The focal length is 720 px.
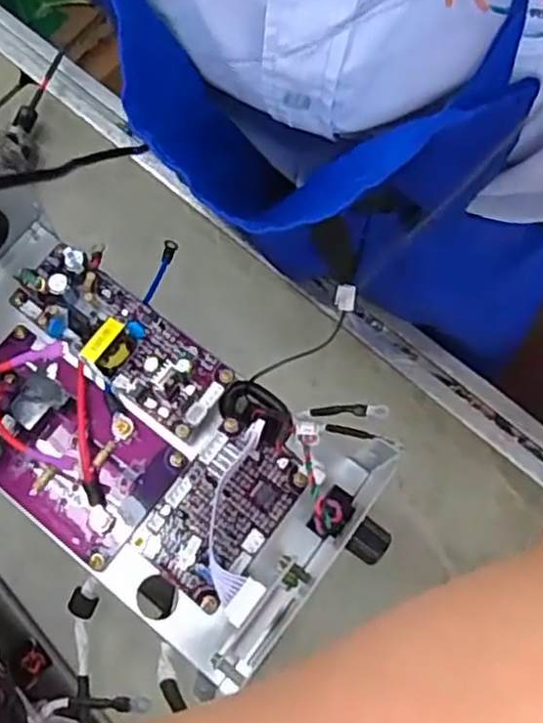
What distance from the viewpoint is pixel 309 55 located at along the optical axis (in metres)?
0.248

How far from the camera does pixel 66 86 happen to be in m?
0.664

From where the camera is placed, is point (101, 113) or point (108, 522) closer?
point (108, 522)

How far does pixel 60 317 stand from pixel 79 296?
1.8 centimetres

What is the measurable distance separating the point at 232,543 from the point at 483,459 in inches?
10.52

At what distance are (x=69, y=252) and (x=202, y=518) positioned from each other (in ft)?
0.573

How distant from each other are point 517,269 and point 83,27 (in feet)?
1.529

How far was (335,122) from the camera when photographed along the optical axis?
0.287 m

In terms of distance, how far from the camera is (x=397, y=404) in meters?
0.609

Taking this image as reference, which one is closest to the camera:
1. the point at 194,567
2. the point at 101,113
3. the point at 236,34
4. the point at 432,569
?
the point at 236,34

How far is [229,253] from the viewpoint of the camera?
63.3 centimetres

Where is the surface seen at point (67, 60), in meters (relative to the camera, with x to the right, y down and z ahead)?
(-0.196, -0.291, 0.654)

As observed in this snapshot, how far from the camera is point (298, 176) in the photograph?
0.393 meters

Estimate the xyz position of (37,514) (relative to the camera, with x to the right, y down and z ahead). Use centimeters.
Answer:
(-13.9, 9.0, 42.0)

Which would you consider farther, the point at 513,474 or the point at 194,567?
the point at 513,474

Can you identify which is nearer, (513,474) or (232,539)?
(232,539)

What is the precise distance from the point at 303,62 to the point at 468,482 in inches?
16.51

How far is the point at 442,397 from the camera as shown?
0.615 metres

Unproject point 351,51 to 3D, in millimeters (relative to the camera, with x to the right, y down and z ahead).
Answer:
(27, -105, 241)

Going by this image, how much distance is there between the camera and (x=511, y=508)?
0.592 metres

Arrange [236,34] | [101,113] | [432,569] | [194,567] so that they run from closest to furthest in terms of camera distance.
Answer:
[236,34] → [194,567] → [432,569] → [101,113]

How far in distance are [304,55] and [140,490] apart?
26.9cm

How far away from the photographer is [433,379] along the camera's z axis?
616mm
